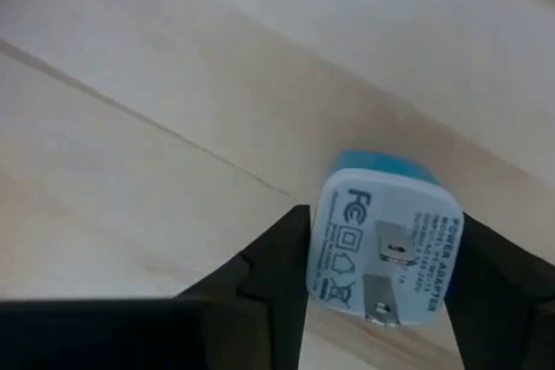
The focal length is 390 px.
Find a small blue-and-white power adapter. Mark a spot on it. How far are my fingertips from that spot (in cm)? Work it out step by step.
Where the fingertips would meet: pixel (374, 222), depth: about 10.9 cm
Small blue-and-white power adapter: pixel (388, 225), depth: about 8.4 cm
Ahead = object depth - fingertip depth = 8.4 - 10.9 = -2.5 cm
Right of the fingertips: about 0.1 cm
Down from the fingertips: about -0.4 cm
Straight-line distance = sqrt(ahead^2 + right^2 + down^2) = sqrt((-2.5)^2 + 0.1^2 + (-0.4)^2) = 2.5 cm
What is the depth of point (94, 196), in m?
0.133
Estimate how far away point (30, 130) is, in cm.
12.8
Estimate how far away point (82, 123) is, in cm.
12.7
